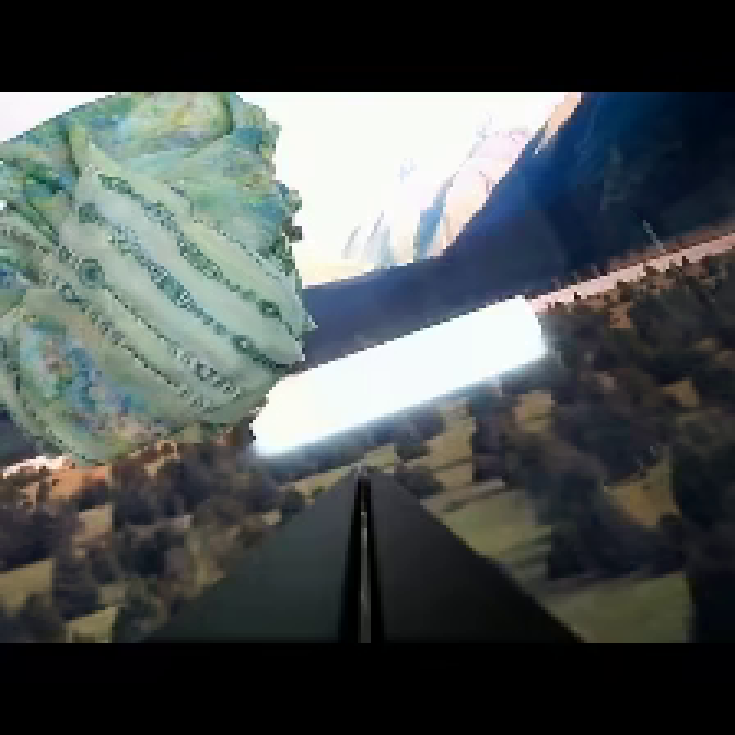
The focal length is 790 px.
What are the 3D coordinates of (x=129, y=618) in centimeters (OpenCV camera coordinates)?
(-14.3, 16.0, 52.6)

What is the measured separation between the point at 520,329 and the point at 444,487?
5.76 inches

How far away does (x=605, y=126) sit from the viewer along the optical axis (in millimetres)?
712

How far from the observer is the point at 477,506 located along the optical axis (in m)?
0.56

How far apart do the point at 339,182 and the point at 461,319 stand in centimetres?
16.8

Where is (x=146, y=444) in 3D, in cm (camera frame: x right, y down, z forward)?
(-14.3, 4.7, 57.1)

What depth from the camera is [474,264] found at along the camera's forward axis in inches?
25.84

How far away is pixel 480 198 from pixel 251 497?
0.33m

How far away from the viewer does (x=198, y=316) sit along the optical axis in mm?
559

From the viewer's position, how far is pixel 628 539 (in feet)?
1.80

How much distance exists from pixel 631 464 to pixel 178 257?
0.36 m

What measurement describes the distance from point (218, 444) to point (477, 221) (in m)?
0.29

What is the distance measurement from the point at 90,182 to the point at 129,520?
0.806ft

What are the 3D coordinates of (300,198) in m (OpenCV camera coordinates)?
(-0.038, -0.156, 0.679)

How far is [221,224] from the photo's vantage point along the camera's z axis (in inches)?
24.22

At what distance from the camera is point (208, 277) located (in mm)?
571

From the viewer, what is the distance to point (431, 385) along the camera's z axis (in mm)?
605

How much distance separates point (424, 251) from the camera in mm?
661
